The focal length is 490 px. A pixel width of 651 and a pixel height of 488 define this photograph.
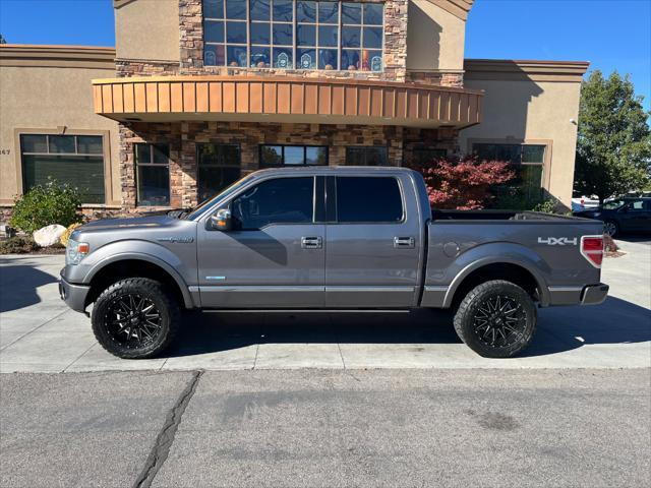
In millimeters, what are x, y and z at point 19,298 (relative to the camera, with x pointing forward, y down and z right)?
(7508, 842, -4729)

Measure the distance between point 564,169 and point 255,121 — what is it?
32.8 feet

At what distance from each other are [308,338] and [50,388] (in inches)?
106

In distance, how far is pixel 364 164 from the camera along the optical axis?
47.2 ft

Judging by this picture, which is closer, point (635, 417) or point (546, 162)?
point (635, 417)

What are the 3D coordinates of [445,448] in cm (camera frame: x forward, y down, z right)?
(337, 142, 83)

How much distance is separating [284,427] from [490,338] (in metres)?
2.59

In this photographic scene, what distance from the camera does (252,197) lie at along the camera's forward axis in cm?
504

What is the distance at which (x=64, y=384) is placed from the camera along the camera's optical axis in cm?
441

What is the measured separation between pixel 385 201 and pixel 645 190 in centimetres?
2057

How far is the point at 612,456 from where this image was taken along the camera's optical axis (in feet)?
10.8

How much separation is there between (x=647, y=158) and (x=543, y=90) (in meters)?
8.44

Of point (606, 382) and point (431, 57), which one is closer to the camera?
point (606, 382)

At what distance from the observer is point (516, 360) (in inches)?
204

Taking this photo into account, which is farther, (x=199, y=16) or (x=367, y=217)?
(x=199, y=16)

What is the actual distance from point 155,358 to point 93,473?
6.76 ft

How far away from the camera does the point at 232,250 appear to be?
4891 millimetres

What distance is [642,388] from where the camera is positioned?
450 cm

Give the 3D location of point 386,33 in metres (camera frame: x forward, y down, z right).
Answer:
(13.80, -6.00, 1.72)

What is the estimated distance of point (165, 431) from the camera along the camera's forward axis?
3562 millimetres

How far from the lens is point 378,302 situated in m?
5.08

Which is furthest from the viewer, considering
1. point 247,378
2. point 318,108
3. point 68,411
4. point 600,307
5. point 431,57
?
point 431,57

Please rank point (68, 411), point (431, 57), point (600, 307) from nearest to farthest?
point (68, 411) < point (600, 307) < point (431, 57)
